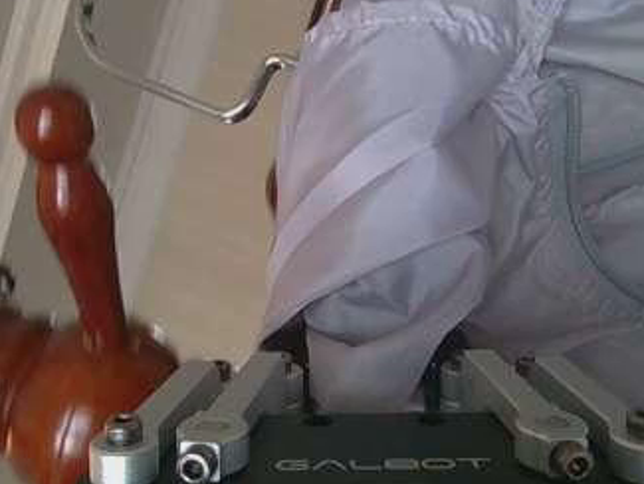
Q1. Now determine: the spot at pixel <163, 66> or the spot at pixel <22, 322>, which is farther from the camera?
A1. The spot at pixel <163, 66>.

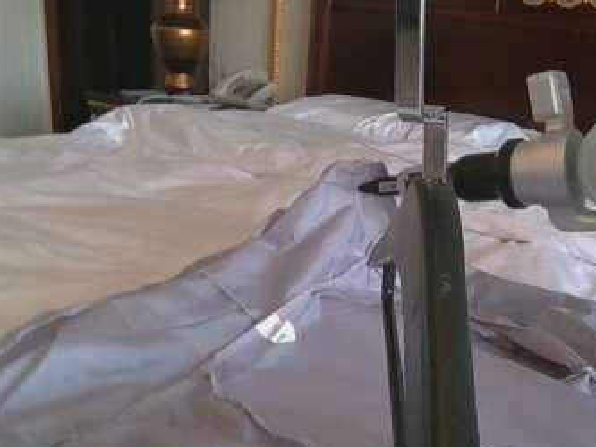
Q2. Now determine: the spot at pixel <562, 195> or the spot at pixel <31, 245>, which is farther from the camera?
A2. The spot at pixel <31, 245>.

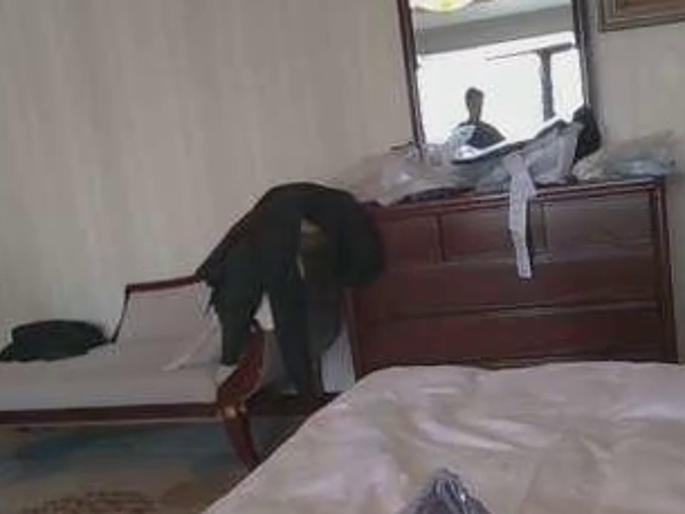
Q3. Now determine: the spot at pixel <661, 97> or the spot at pixel <165, 54>, which is farther from the camera?
A3. The spot at pixel <165, 54>.

